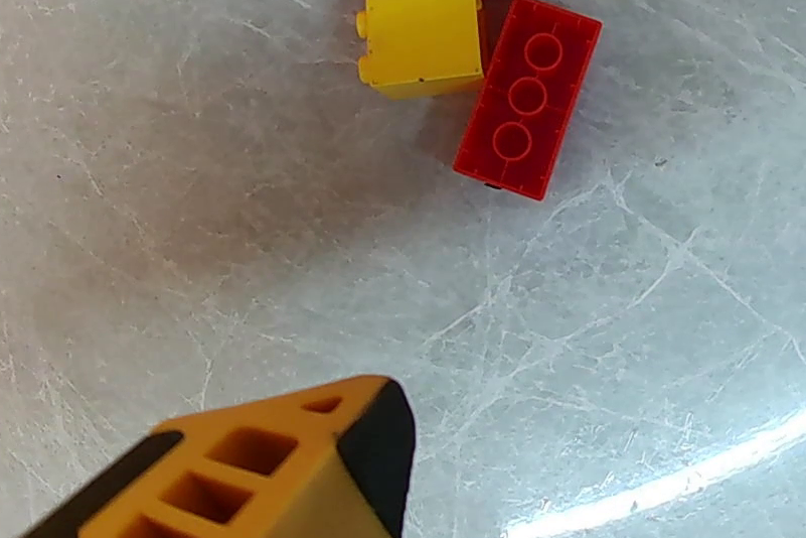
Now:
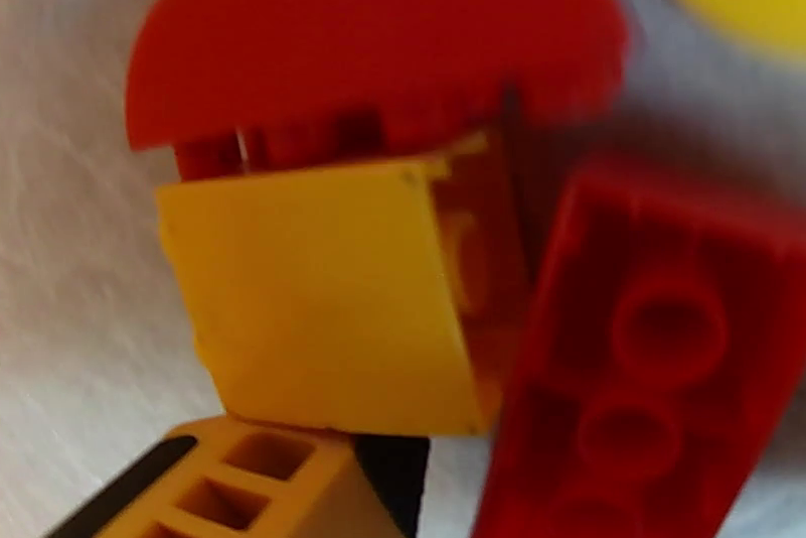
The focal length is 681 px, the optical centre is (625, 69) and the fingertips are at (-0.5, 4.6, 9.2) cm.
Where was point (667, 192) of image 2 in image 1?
[545, 5]
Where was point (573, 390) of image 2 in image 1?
[509, 74]
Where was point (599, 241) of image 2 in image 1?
[521, 20]
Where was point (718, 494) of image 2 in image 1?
[560, 123]
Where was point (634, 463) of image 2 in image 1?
[528, 108]
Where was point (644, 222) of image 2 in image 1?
[537, 12]
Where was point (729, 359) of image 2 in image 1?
[563, 65]
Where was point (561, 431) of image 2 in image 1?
[503, 93]
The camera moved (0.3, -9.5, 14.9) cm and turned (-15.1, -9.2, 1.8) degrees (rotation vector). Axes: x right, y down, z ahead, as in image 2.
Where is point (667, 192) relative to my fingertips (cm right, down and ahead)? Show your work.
In image 1: (545, 5)
Lens distortion: small
With the camera's turn undone = (545, 5) rotated by (15.1, 9.2, -1.8) degrees = (649, -183)
Shift in y = -183 - 192 = -375 px
Pixels from centre = -183 - 69 = -252 px
Depth = (focal length * move down - pixels from centre * move ahead) / shift = (681 * (-9.5) - (-252) * 14.9) / (-375) = (-6469.5 - (-3754.8)) / (-375) = -2714.7 / (-375) = 7.2 cm
Right of the camera = (x - centre x) * depth / focal length = (667 - 625) * 7.2 / 681 = 0.4 cm
Down from the camera = (y - centre y) * depth / focal length = (192 - 69) * 7.2 / 681 = 1.3 cm
From the fingertips = (right, down, depth) - fingertips = (0.4, 1.3, 7.2) - (-0.5, 4.6, 9.2) = (0.9, -3.3, -2.0) cm
Would the fingertips close on that exact spot? no
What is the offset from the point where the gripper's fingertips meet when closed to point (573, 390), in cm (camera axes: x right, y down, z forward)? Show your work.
In image 1: (509, 74)
Lens distortion: small
With the camera's turn undone = (509, 74) rotated by (15.1, 9.2, -1.8) degrees = (615, -106)
Shift in y = -106 - 390 = -496 px
Pixels from centre = -106 - 69 = -175 px
Depth = (focal length * move down - pixels from centre * move ahead) / shift = (681 * (-9.5) - (-175) * 14.9) / (-496) = (-6469.5 - (-2607.5)) / (-496) = -3862 / (-496) = 7.8 cm
Right of the camera: about -0.6 cm
Down from the camera: about 4.0 cm
From the fingertips = (right, down, depth) - fingertips = (-0.6, 4.0, 7.8) - (-0.5, 4.6, 9.2) = (-0.1, -0.6, -1.4) cm
Would the fingertips close on that exact spot? maybe
